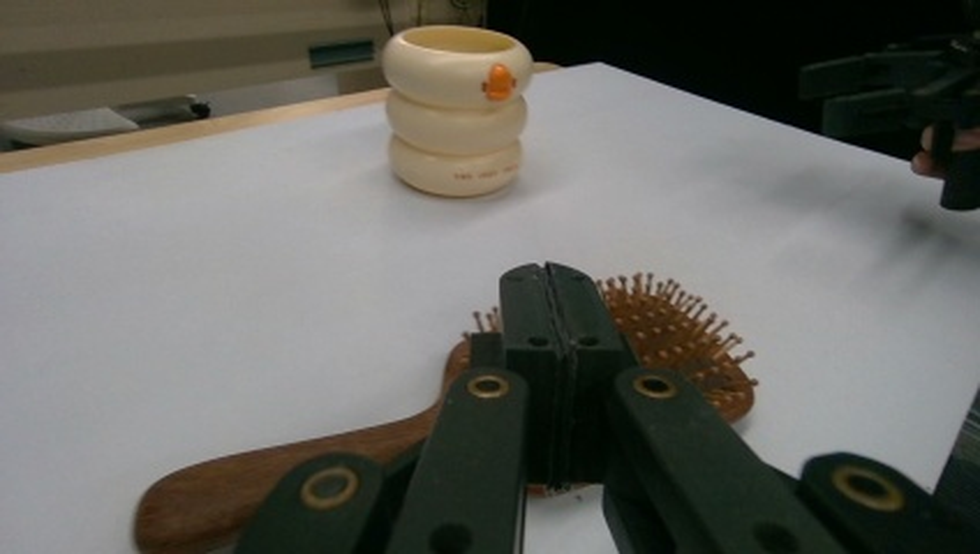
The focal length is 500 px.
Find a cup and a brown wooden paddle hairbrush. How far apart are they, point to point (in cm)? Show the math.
Cup: pixel (458, 70), depth: about 30.8 cm
Brown wooden paddle hairbrush: pixel (199, 504), depth: about 16.3 cm
Gap in the image plane: about 21.5 cm
Depth gap = 30.8 - 16.3 = 14.5 cm
Distance = sqrt(gap in the image plane^2 + depth gap^2) = sqrt(21.5^2 + 14.5^2) = 25.9 cm
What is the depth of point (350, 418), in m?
0.21
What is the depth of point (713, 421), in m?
0.06
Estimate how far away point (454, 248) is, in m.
0.32
